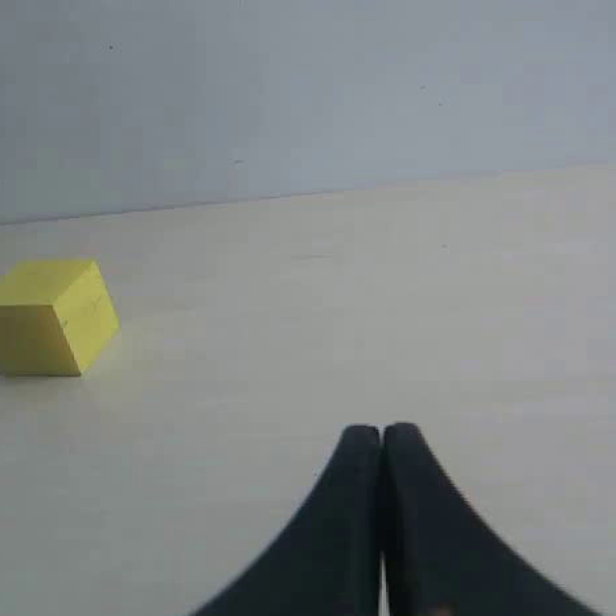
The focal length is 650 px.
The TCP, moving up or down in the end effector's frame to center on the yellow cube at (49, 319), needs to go 0.09 m down.
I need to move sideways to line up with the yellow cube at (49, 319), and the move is 0.21 m to the left.
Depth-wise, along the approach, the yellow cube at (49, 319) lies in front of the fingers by 0.30 m.
